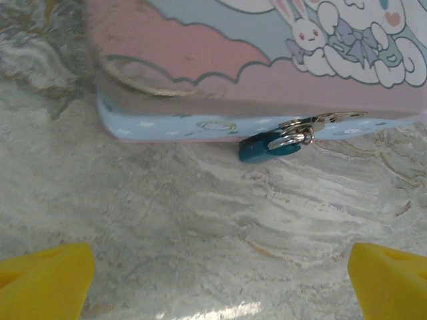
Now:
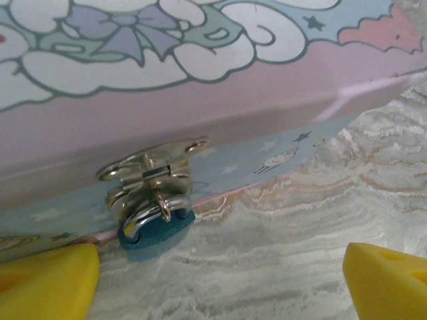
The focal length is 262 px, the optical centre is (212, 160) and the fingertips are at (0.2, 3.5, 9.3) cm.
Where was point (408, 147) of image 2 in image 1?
[416, 150]
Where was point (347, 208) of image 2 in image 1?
[365, 168]
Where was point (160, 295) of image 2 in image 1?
[251, 167]
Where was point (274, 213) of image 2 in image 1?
[324, 150]
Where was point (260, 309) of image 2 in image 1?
[299, 199]
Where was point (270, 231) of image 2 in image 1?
[318, 160]
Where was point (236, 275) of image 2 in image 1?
[293, 175]
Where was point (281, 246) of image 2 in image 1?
[321, 171]
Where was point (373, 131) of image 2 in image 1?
[401, 128]
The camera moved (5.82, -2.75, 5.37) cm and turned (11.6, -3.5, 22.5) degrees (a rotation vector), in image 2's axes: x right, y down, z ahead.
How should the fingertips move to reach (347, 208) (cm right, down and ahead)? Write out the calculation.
Same point in image 1: (365, 168)
Lens distortion: small
Without the rotation = (365, 168) rotated by (-11.6, 3.5, -22.5) degrees = (389, 156)
Shift in y = 156 - 208 = -52 px
Pixels from centre = 156 - 160 = -4 px
Depth = (focal length * move down - pixels from centre * move ahead) / shift = (262 * (-2.75) - (-4) * 5.37) / (-52) = (-720.5 - (-21.48)) / (-52) = -699.02 / (-52) = 13.4 cm
Right of the camera = (x - centre x) * depth / focal length = (347 - 212) * 13.4 / 262 = 6.9 cm
Down from the camera = (y - centre y) * depth / focal length = (208 - 160) * 13.4 / 262 = 2.5 cm
Offset = (right, down, depth) - fingertips = (6.9, 2.5, 13.4) - (0.2, 3.5, 9.3) = (6.7, -1.0, 4.1) cm
Between the fingers? no
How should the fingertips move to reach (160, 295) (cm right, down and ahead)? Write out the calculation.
Same point in image 1: (251, 167)
Lens distortion: small
Without the rotation = (251, 167) rotated by (-11.6, 3.5, -22.5) degrees = (278, 201)
Shift in x = 278 - 160 = 118 px
Pixels from centre = 278 - 212 = 66 px
Depth = (focal length * move right - pixels from centre * move ahead) / shift = (262 * 5.82 - 66 * 5.37) / 118 = (1524.84 - 354.42) / 118 = 1170.42 / 118 = 9.9 cm
Right of the camera = (x - centre x) * depth / focal length = (160 - 212) * 9.9 / 262 = -2.0 cm
Down from the camera = (y - centre y) * depth / focal length = (295 - 160) * 9.9 / 262 = 5.1 cm
Offset = (right, down, depth) - fingertips = (-2.0, 5.1, 9.9) - (0.2, 3.5, 9.3) = (-2.2, 1.6, 0.6) cm
Between the fingers? maybe
